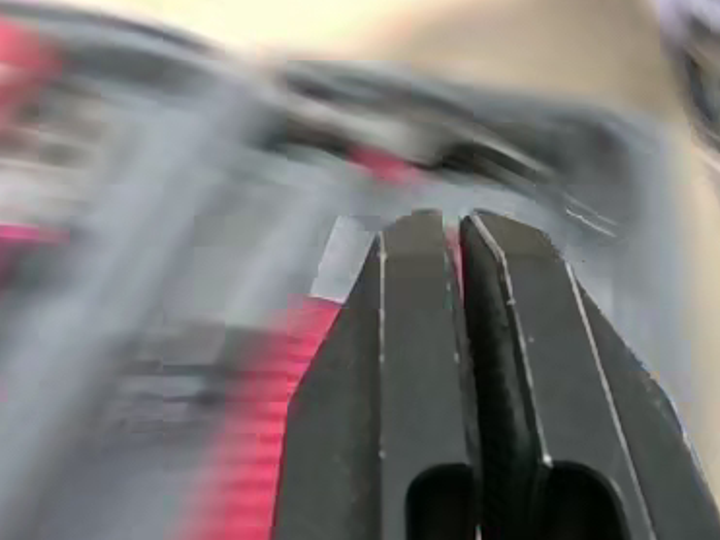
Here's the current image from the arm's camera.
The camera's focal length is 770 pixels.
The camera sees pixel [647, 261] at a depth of 18.7 cm.
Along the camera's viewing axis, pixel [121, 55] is 24.6 cm out.
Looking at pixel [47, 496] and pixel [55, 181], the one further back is pixel [55, 181].
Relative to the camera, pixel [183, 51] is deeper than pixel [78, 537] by 11.1 cm.
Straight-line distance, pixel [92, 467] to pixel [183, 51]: 14.7 cm.
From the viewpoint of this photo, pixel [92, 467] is 14.2 cm away.
